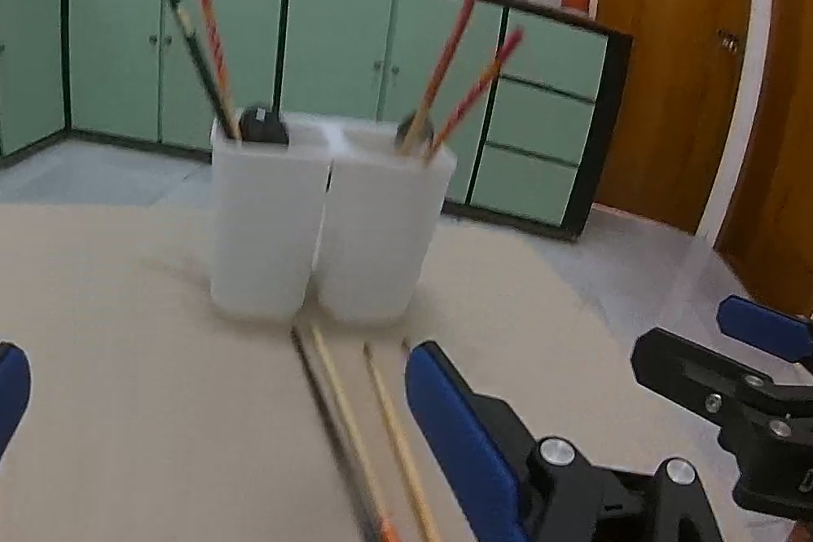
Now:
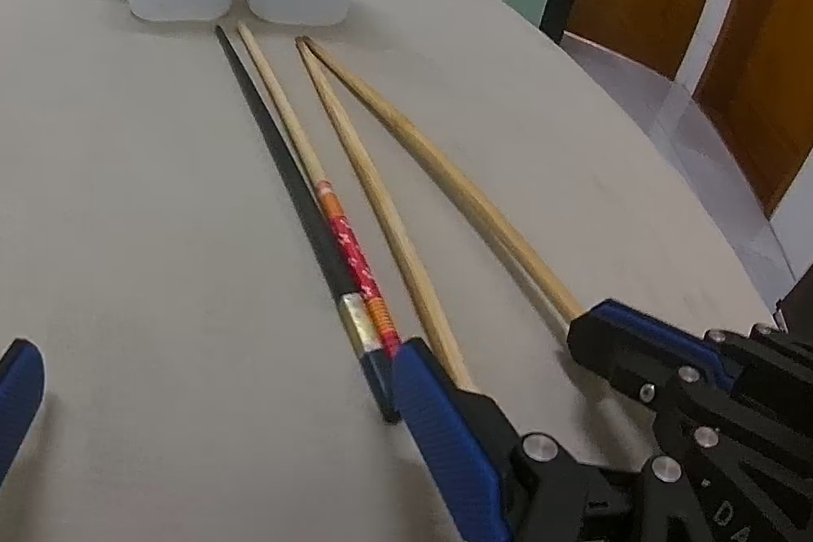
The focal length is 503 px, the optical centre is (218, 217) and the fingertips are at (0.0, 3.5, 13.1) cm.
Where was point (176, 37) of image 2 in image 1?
[257, 341]
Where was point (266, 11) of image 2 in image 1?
[335, 308]
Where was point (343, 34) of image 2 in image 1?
[404, 327]
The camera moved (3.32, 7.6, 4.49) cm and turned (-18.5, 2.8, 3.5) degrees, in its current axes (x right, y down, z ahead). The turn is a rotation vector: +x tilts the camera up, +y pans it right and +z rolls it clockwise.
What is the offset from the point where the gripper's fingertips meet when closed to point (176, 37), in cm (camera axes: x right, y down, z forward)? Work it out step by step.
In image 1: (257, 341)
Lens distortion: too large to triangulate
Depth: about 27.1 cm
Right of the camera: about -2.4 cm
Down from the camera: about -10.2 cm
Offset = (right, down, depth) - fingertips = (-2.4, -10.2, 27.1) - (0.0, 3.5, 13.1) = (-2.4, -13.7, 14.0) cm
Is that point where the fingertips would close? no
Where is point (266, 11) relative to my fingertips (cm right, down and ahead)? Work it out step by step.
In image 1: (335, 308)
Lens distortion: too large to triangulate
Depth: about 28.5 cm
Right of the camera: about 2.9 cm
Down from the camera: about -12.5 cm
Offset = (right, down, depth) - fingertips = (2.9, -12.5, 28.5) - (0.0, 3.5, 13.1) = (2.9, -16.0, 15.4) cm
Is that point where the fingertips would close? no
